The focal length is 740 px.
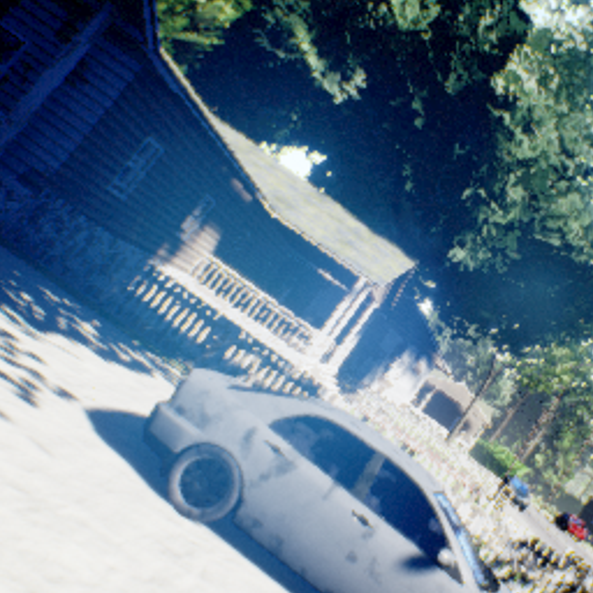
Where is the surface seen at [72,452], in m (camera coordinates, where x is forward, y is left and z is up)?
(7.31, 1.92, -1.43)

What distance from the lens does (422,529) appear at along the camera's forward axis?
6.93 meters

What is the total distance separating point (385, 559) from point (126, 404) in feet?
14.8

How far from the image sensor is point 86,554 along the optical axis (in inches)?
219

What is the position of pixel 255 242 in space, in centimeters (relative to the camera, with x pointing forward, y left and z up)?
(3053, 130, 213)

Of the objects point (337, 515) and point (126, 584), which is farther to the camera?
point (337, 515)

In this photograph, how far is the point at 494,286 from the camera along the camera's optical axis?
110ft

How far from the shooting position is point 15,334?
10006 millimetres

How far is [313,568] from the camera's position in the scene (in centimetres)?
702

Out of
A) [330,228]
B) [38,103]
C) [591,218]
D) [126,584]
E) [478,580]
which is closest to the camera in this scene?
[126,584]

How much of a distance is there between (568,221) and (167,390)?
23.8 metres

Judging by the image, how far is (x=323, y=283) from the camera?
3937 cm

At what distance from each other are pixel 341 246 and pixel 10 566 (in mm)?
21796

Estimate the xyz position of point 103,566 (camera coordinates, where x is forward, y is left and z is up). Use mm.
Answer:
(5537, 1266, -1880)

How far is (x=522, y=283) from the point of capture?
102ft

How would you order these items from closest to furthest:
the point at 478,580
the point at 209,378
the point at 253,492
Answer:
the point at 478,580, the point at 253,492, the point at 209,378

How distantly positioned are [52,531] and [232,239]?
22775 mm

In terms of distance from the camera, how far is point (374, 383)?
141 feet

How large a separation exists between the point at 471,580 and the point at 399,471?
123 cm

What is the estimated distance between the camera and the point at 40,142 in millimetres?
16678

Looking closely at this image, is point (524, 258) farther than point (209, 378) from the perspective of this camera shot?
Yes

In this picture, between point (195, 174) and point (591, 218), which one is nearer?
point (195, 174)

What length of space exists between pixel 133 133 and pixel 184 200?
464cm
